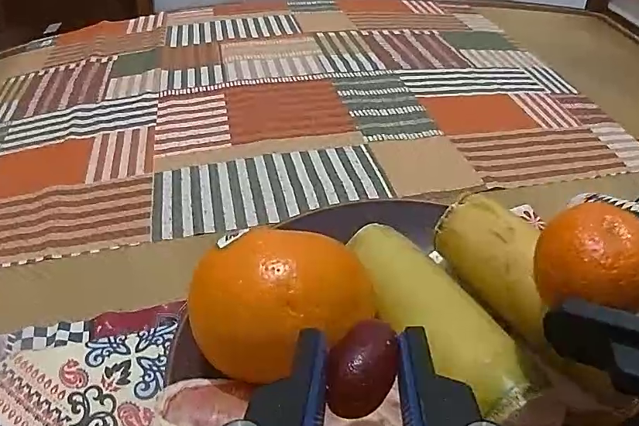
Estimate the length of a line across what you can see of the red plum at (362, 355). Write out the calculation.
Real span ≈ 2.5 cm
Endpoints: (362, 321), (362, 417)
Apparent span = 417 − 321 = 96 px
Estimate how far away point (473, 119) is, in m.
0.743
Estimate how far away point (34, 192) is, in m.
0.527
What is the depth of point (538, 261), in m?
0.125
